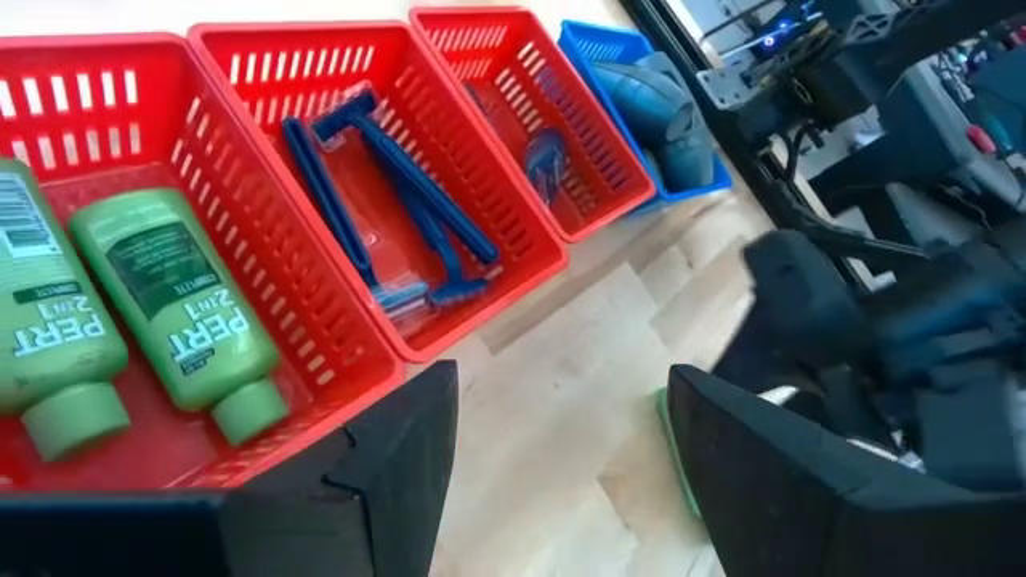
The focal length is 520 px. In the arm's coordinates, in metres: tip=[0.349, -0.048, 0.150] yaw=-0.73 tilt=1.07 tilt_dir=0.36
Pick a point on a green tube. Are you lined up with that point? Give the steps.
Green tube: pixel (137, 231)
Where the gripper would land if lowered straight down: (314, 485)
Offset right in the picture ≈ -0.085 m
Offset up in the picture ≈ 0.070 m
Picture right, in the arm's axes = (cos(yaw), sin(yaw)) = (cos(-0.73), sin(-0.73)) = (0.745, -0.667)
Picture up, in the arm's axes = (-sin(yaw), cos(yaw)) = (0.667, 0.745)
Move = offset right × picture right + offset up × picture up = -0.085 × (0.745, -0.667) + 0.070 × (0.667, 0.745) = (-0.017, 0.109) m
New position = tip + move = (0.349, -0.048) + (-0.017, 0.109) = (0.332, 0.061) m
Length of the move = √((-0.017)² + 0.109²) = 0.110 m
Lined up (within 0.02 m)? 0.110 ≥ 0.02, so no
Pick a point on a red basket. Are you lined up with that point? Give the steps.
Red basket: pixel (119, 122)
Where the gripper would land if lowered straight down: (314, 485)
Offset right in the picture ≈ -0.106 m
Offset up in the picture ≈ 0.115 m
Picture right, in the arm's axes = (cos(yaw), sin(yaw)) = (cos(-0.73), sin(-0.73)) = (0.745, -0.667)
Picture up, in the arm's axes = (-sin(yaw), cos(yaw)) = (0.667, 0.745)
Move = offset right × picture right + offset up × picture up = -0.106 × (0.745, -0.667) + 0.115 × (0.667, 0.745) = (-0.002, 0.156) m
New position = tip + move = (0.349, -0.048) + (-0.002, 0.156) = (0.347, 0.108) m
Length of the move = √((-0.002)² + 0.156²) = 0.156 m
Lined up (within 0.02 m)? 0.156 ≥ 0.02, so no
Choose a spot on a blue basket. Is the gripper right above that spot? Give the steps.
Blue basket: pixel (629, 45)
Where the gripper would land if lowered straight down: (314, 485)
Offset right in the picture ≈ 0.163 m
Offset up in the picture ≈ 0.354 m
Picture right, in the arm's axes = (cos(yaw), sin(yaw)) = (cos(-0.73), sin(-0.73)) = (0.745, -0.667)
Picture up, in the arm's axes = (-sin(yaw), cos(yaw)) = (0.667, 0.745)
Move = offset right × picture right + offset up × picture up = 0.163 × (0.745, -0.667) + 0.354 × (0.667, 0.745) = (0.358, 0.155) m
New position = tip + move = (0.349, -0.048) + (0.358, 0.155) = (0.707, 0.107) m
Length of the move = √(0.358² + 0.155²) = 0.390 m
Lined up (within 0.02 m)? 0.390 ≥ 0.02, so no
